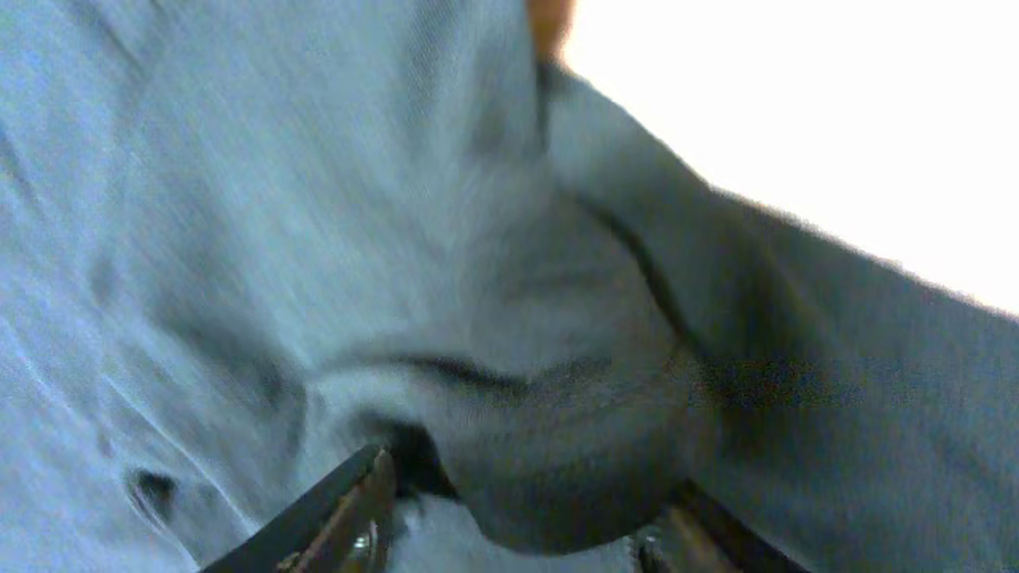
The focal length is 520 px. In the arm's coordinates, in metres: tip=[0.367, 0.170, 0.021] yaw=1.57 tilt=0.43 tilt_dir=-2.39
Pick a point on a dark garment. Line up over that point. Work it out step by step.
Dark garment: at (359, 241)
Going straight down, the gripper lands at: (503, 473)
Offset right in the picture ≈ -0.039 m
Offset up in the picture ≈ 0.042 m
Picture right, in the arm's axes = (cos(yaw), sin(yaw)) = (cos(1.57), sin(1.57)) = (0.001, 1.000)
Picture up, in the arm's axes = (-sin(yaw), cos(yaw)) = (-1.000, 0.001)
Move = offset right * picture right + offset up * picture up = -0.039 * (0.001, 1.000) + 0.042 * (-1.000, 0.001) = (-0.042, -0.039) m
Target = tip + move = (0.367, 0.170) + (-0.042, -0.039) = (0.325, 0.131) m
Length of the move = sqrt((-0.042)^2 + (-0.039)^2) = 0.057 m
Already lined up (within 0.02 m)? 0.057 >= 0.02, so no
